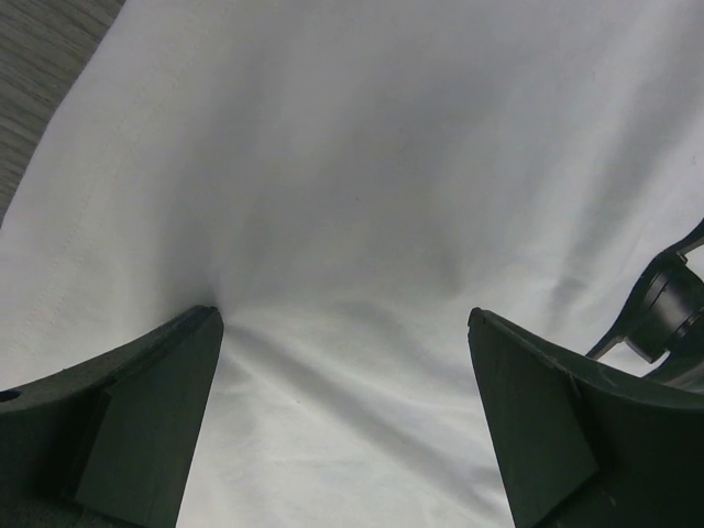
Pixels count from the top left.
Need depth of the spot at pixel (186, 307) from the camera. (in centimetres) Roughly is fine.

15 centimetres

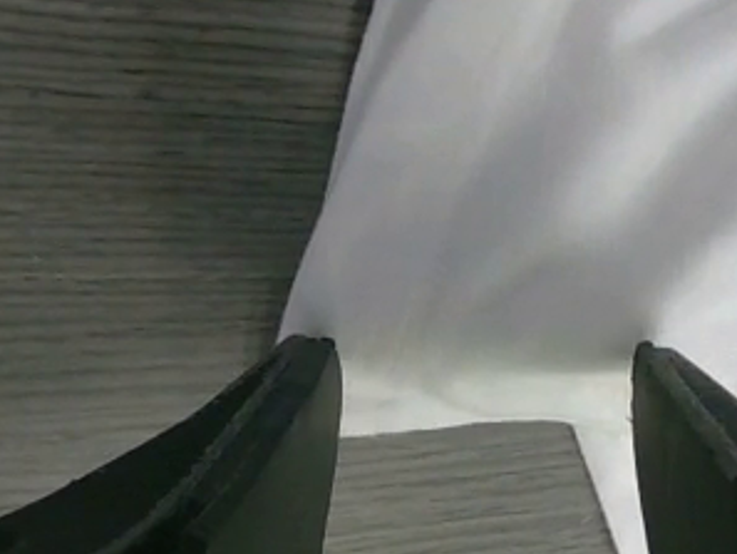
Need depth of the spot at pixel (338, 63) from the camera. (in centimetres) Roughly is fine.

14 centimetres

